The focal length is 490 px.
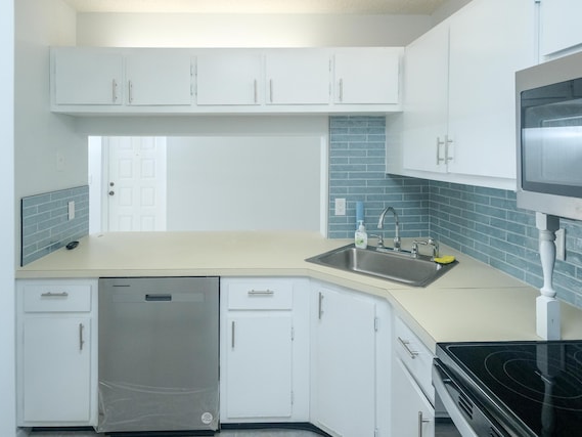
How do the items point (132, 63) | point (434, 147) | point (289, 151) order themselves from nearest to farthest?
point (434, 147), point (132, 63), point (289, 151)

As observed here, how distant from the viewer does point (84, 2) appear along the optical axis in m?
2.83

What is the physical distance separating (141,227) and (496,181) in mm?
4133

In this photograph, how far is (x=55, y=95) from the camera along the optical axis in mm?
2654

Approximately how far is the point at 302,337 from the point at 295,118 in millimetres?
1325

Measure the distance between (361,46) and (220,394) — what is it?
214cm

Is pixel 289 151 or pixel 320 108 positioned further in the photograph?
pixel 289 151

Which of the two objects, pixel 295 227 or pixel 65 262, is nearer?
pixel 65 262

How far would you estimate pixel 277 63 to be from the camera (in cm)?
266

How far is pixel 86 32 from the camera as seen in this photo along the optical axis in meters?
3.01

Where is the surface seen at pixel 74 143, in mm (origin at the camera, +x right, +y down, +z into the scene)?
(-1293, -445, 2984)

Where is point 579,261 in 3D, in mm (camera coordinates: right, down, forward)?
(957, 143, 1615)

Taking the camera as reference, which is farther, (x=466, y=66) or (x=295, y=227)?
(x=295, y=227)

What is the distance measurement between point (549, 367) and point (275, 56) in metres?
2.04

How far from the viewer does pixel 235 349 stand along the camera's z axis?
2.41m

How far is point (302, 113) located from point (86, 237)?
1.57 metres

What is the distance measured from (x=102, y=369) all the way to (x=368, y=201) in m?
1.74

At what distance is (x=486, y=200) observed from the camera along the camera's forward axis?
2317 mm

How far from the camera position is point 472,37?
1.81m

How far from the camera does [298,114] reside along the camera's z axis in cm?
282

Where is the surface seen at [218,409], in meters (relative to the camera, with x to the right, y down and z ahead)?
(-0.36, 0.94, 2.43)

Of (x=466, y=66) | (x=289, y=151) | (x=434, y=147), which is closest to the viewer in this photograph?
(x=466, y=66)

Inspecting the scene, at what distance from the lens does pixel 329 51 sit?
267 cm
